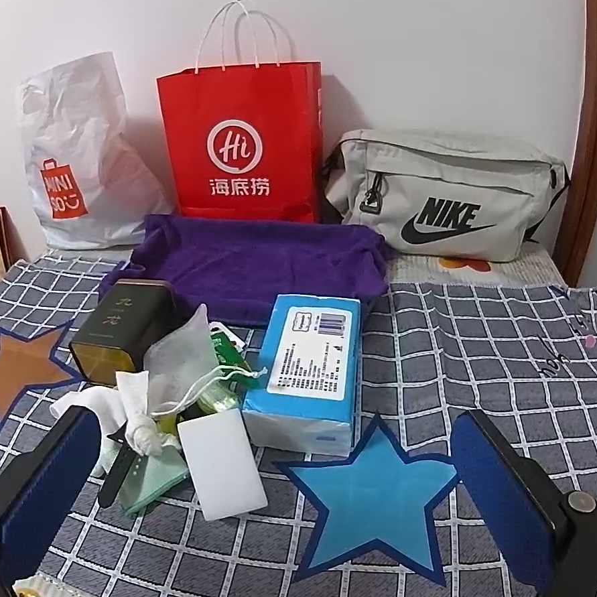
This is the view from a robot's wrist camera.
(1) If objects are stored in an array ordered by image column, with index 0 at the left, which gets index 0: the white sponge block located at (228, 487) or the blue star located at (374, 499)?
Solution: The white sponge block
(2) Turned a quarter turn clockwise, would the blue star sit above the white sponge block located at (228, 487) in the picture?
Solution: No
